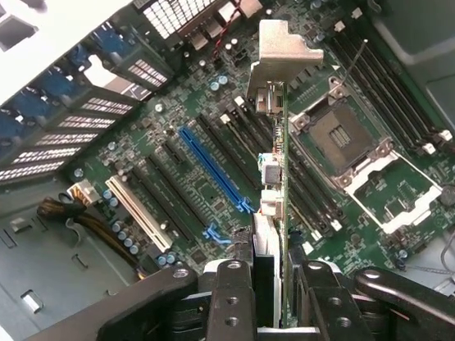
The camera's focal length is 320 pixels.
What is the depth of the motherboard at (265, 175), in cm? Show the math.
Real size ≈ 31.1 cm
Edge pixels: (154, 266), (400, 65)
Size in the image = √((400 - 154)² + (266 - 65)²) = 318 px
Depth = focal length × real size / size in the image = 320 × 31.1 / 318 = 31.3 cm
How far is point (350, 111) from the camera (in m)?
0.314
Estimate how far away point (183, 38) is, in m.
0.291
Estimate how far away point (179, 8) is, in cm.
23.8
